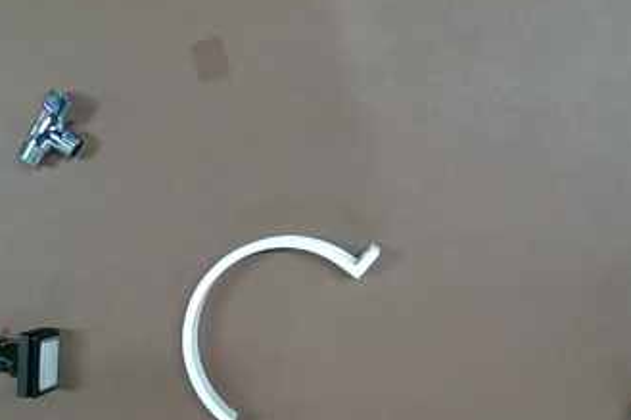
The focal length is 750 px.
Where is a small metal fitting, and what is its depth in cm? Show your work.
Pixel: (48, 137)
Edge pixels: (35, 124), (81, 146)
Apparent span = √((81 − 35)² + (146 − 124)²) = 51 px
True span ≈ 3.8 cm
Depth = focal length × true span ÷ apparent span = 750 × 3.8 ÷ 51 = 55.9 cm
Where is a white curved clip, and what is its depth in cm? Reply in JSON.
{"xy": [288, 242], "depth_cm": 57.2}
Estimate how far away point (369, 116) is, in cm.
56.7
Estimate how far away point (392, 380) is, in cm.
59.2
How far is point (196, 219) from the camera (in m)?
0.578
